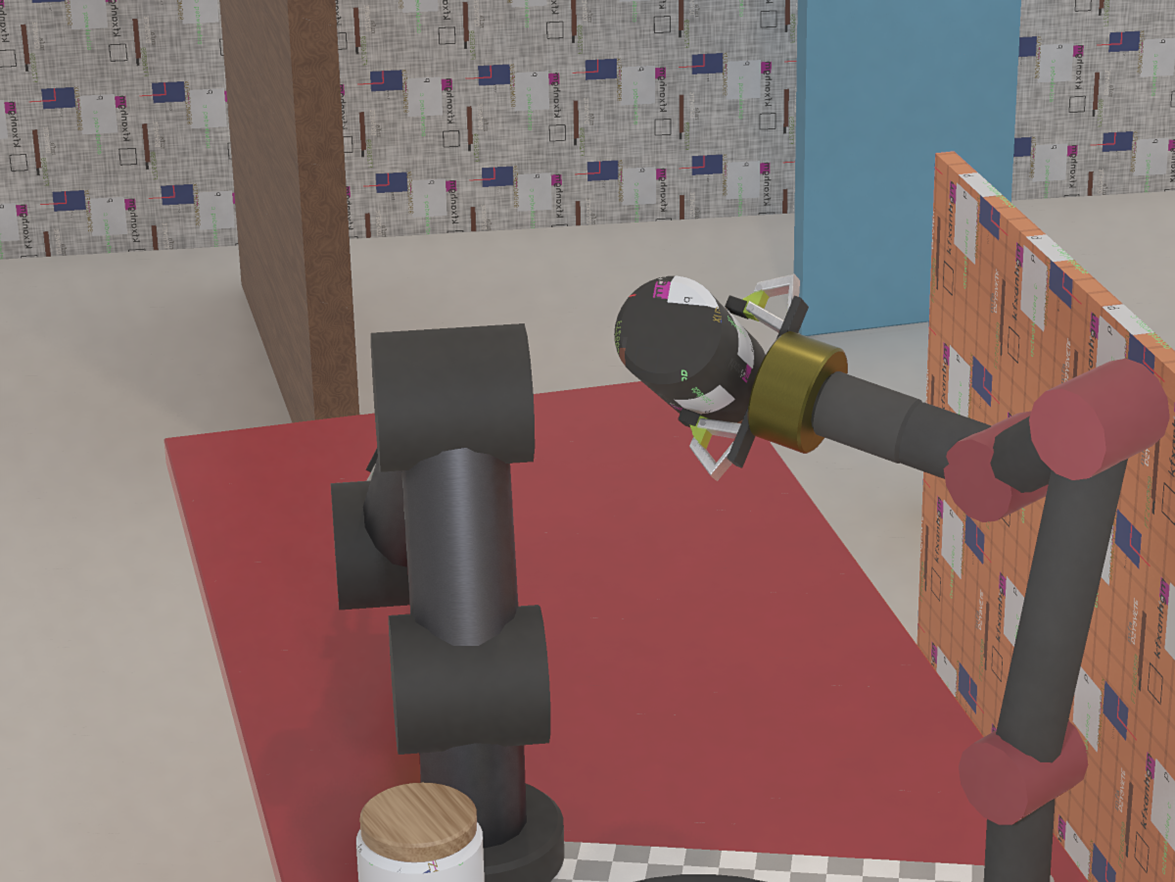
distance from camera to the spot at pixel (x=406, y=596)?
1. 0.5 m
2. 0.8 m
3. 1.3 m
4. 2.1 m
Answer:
4
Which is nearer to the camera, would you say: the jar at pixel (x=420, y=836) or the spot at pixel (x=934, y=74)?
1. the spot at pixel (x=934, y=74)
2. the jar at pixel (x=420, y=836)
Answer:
2
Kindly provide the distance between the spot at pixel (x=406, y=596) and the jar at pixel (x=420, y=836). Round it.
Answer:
0.3 m
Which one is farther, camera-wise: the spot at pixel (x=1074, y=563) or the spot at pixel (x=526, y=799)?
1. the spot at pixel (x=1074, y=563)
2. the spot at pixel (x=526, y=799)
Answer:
2
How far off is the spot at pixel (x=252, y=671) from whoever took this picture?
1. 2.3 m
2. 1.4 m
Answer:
1
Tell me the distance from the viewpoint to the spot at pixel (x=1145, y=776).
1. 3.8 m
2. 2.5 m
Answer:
2
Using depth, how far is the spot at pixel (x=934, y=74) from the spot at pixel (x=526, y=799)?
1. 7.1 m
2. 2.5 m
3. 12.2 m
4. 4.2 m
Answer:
2
